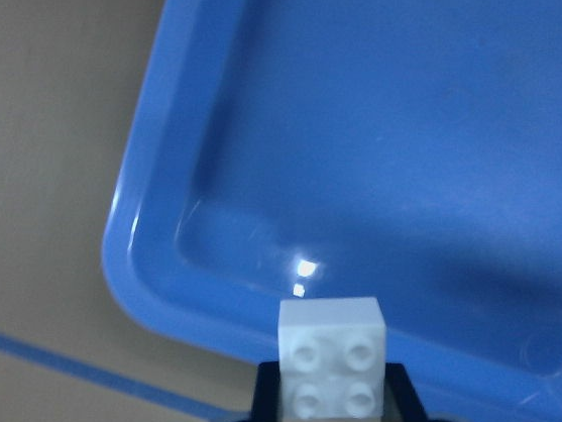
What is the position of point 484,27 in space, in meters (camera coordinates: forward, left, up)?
(0.212, -0.094, 0.085)

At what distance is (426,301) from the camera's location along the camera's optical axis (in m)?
0.242

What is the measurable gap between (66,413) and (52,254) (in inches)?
3.67

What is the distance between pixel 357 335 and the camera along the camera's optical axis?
13.9 centimetres

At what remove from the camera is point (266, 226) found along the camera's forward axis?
0.237 metres

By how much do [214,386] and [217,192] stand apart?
107mm

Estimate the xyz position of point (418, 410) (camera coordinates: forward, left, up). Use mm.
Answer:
(122, -37, -53)

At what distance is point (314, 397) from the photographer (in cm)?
14.3

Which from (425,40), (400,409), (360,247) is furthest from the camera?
(360,247)

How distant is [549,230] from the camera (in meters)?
0.231

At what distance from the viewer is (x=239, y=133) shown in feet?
0.750

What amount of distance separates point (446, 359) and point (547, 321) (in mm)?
57

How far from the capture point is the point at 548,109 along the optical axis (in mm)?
218

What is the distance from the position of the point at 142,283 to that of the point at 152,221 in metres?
0.030

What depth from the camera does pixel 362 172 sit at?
0.229 m

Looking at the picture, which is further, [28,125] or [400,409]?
[28,125]

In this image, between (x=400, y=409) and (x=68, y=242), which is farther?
(x=68, y=242)

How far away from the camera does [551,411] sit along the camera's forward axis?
23.6 centimetres

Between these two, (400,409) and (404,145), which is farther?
(404,145)

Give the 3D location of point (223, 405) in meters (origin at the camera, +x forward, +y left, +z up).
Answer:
(0.257, 0.032, -0.107)

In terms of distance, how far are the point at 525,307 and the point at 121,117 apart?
0.227 meters

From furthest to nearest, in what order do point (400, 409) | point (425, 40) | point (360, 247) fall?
point (360, 247)
point (425, 40)
point (400, 409)

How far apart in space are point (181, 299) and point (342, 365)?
0.406ft
